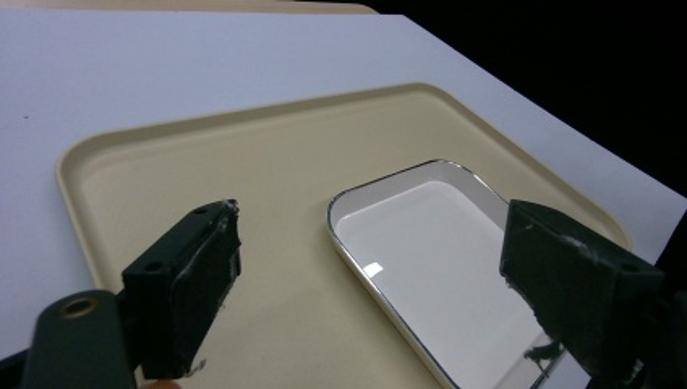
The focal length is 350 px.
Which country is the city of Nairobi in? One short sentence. Nairobi is in Kenya.
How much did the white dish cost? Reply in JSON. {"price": null, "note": "can't tell from the photo"}
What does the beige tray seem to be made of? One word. Plastic
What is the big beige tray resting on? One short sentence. It is resting on a flat white surface, like a tabletop.
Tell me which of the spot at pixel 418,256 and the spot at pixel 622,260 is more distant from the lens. The spot at pixel 418,256
